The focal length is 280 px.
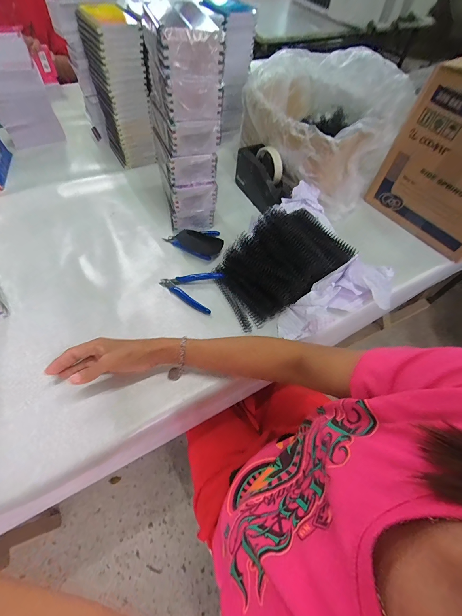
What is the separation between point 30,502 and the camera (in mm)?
366

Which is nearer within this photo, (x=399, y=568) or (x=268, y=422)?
(x=399, y=568)

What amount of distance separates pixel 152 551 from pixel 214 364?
0.896 m

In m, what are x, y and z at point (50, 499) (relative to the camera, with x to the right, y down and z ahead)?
(-0.246, 0.261, 0.383)

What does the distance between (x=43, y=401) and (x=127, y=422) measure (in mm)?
130

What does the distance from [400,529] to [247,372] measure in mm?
272

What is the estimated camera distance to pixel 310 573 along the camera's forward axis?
0.193 m

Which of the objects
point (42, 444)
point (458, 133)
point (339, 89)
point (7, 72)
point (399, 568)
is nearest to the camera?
point (399, 568)

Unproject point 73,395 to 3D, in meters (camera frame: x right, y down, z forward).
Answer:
(-0.242, 0.135, 0.431)

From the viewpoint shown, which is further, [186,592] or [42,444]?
[186,592]

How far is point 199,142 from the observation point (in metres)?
0.495

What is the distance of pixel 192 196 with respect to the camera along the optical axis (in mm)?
568

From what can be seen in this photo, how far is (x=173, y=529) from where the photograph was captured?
37.78 inches

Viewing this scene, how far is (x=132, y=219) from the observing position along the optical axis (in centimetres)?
64.0

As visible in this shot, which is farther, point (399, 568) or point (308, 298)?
point (308, 298)

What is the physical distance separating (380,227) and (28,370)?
81.6cm

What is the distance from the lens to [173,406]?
17.46 inches

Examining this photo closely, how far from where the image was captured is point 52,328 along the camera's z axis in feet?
1.601

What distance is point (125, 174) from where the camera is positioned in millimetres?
705

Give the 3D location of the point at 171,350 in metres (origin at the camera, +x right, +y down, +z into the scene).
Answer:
(-0.089, 0.064, 0.421)

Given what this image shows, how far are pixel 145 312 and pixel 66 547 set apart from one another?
93.0cm

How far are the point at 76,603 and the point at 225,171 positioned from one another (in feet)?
2.774

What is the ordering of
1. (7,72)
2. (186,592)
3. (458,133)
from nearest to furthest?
(458,133) < (7,72) < (186,592)
